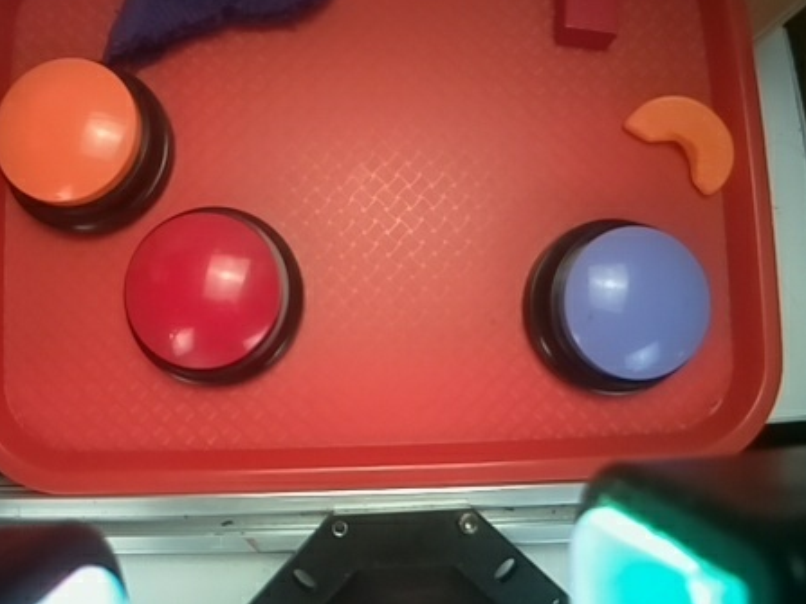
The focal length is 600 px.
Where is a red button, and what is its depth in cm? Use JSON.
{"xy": [210, 289], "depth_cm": 25.7}
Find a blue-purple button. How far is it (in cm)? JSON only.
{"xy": [630, 300], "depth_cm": 26.6}
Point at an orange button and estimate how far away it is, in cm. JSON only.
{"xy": [73, 134], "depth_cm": 26.6}
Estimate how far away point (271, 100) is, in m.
0.303
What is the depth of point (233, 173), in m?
0.300
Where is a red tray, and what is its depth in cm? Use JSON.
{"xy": [404, 173], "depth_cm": 30.2}
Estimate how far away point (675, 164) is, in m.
0.306
